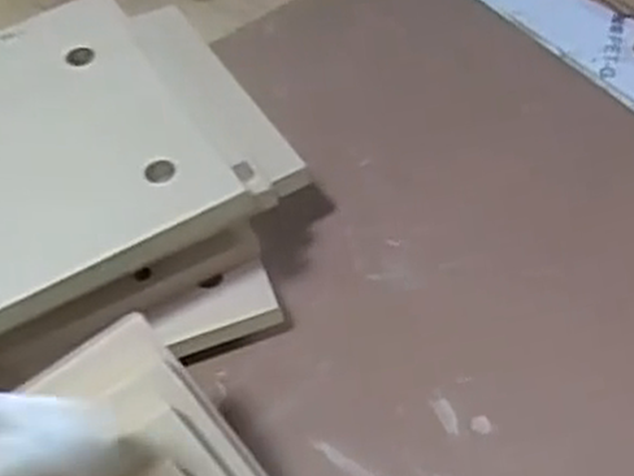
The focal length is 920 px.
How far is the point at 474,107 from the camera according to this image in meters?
0.645

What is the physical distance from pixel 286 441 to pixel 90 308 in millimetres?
120

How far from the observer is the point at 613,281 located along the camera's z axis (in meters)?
0.521

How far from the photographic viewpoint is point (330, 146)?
62.7cm

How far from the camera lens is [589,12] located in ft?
2.318

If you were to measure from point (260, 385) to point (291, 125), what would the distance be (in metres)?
0.196

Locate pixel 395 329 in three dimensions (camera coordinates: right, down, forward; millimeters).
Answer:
(45, 53, 532)

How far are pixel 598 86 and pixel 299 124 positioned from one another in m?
0.207

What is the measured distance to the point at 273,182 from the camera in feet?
1.714

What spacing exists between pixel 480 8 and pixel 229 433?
1.377 ft

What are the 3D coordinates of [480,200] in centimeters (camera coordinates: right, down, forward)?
(10.3, -2.4, 58.4)

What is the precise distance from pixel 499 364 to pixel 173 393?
0.648 feet

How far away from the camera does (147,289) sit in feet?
1.720

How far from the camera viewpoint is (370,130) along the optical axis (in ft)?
2.090

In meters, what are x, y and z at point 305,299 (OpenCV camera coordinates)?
(-0.005, 0.036, 0.546)

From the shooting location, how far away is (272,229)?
0.579 meters

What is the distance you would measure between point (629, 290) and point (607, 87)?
0.613 ft

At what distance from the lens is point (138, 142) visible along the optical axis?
54.1 cm
